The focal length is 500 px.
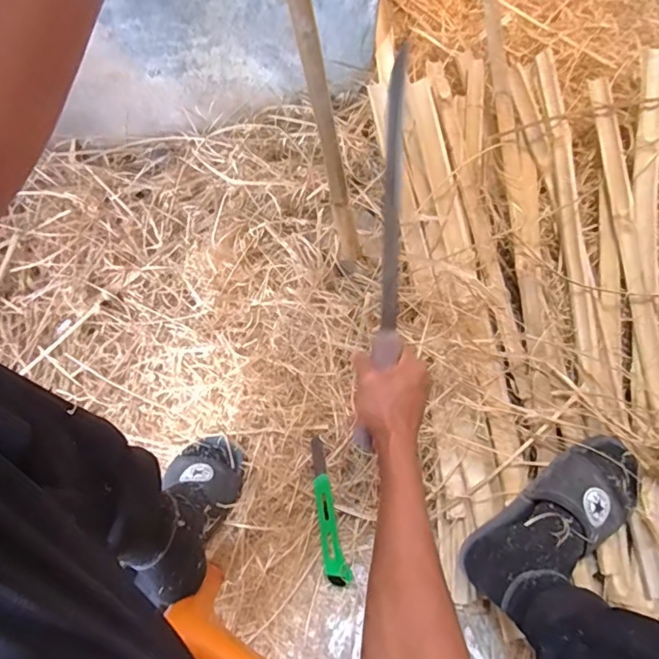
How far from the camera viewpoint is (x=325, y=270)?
77.9 centimetres

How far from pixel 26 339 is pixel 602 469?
2.768 feet

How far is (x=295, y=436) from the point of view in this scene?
27.35 inches

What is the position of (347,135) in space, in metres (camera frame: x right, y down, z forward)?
(0.029, -0.314, 0.805)

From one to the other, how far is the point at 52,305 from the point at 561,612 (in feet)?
2.60

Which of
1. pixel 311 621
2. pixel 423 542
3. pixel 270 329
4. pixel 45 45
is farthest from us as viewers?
pixel 270 329

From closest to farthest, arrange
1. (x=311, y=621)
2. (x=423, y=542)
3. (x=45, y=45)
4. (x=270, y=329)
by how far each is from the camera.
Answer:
(x=45, y=45) → (x=423, y=542) → (x=311, y=621) → (x=270, y=329)

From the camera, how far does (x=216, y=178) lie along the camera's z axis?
2.774 feet

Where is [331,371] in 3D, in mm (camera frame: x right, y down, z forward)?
(3, 60, 701)

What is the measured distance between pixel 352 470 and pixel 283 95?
615 mm

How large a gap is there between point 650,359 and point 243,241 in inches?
23.56

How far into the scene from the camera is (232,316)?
0.78 meters

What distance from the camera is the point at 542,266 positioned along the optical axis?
2.364 feet

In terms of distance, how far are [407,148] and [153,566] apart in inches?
25.55

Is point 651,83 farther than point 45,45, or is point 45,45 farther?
point 651,83

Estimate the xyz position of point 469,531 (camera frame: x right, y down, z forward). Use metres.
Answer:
(0.186, 0.269, 0.662)

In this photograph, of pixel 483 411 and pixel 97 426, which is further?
pixel 483 411

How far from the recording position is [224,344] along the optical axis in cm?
75.4

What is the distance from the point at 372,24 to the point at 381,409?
61.3 centimetres

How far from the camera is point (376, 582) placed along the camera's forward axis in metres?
0.39

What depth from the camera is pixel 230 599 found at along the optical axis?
0.66m

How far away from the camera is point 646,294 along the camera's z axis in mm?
680

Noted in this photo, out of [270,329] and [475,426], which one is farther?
[270,329]
